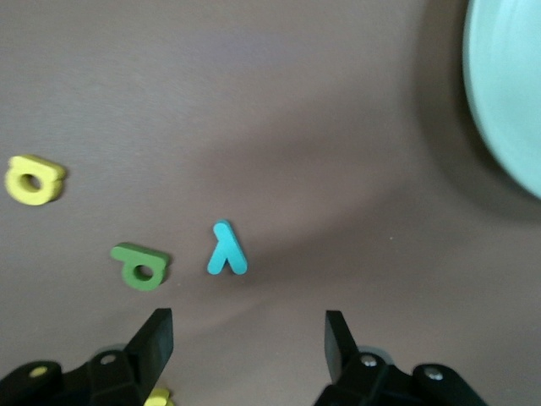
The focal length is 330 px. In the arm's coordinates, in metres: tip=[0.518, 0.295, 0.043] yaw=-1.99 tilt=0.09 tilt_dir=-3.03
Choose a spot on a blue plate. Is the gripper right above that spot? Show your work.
Blue plate: pixel (502, 34)
Where the gripper would land: (251, 283)
Offset right in the picture ≈ 0.141 m
Offset up in the picture ≈ 0.145 m
Picture right, in the arm's axes = (cos(yaw), sin(yaw)) = (cos(-1.99), sin(-1.99)) = (-0.407, -0.913)
Picture up, in the arm's axes = (-sin(yaw), cos(yaw)) = (0.913, -0.407)
Move = offset right × picture right + offset up × picture up = 0.141 × (-0.407, -0.913) + 0.145 × (0.913, -0.407) = (0.075, -0.188) m
Target = tip + move = (0.518, 0.295) + (0.075, -0.188) = (0.593, 0.107) m
Distance to move = √(0.075² + (-0.188)²) = 0.202 m
Lined up (within 0.02 m)? 0.202 ≥ 0.02, so no
